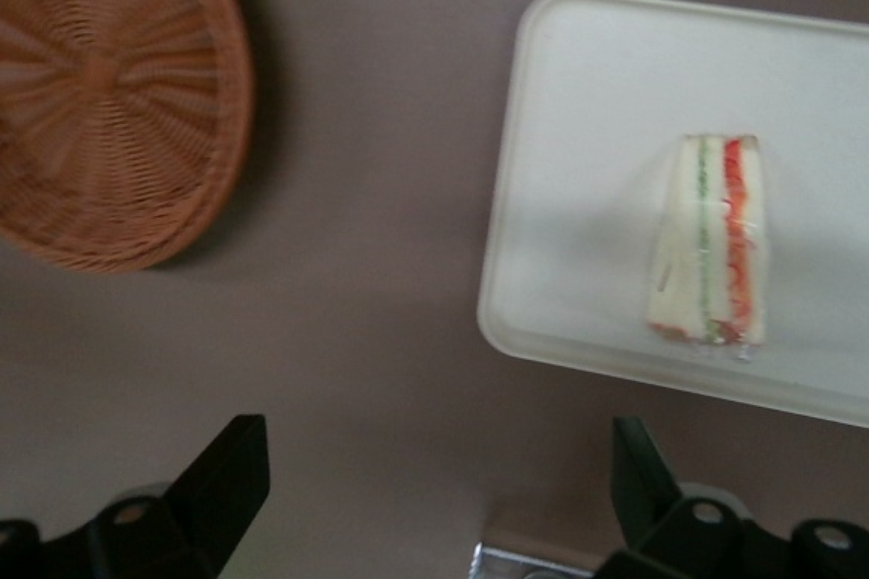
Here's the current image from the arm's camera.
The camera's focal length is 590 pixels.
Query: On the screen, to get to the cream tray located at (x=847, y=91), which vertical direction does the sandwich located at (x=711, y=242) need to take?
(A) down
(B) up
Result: (B)
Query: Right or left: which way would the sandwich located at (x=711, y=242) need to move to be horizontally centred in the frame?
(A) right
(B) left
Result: (B)
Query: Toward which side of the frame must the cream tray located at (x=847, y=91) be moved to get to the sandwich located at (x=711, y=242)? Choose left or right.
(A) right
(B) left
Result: (B)
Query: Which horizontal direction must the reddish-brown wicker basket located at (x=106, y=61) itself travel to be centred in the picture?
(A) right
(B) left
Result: (A)
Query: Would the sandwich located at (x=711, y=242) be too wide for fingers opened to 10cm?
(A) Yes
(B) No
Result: (B)
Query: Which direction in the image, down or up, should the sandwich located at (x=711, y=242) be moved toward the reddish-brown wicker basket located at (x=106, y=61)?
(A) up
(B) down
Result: (A)
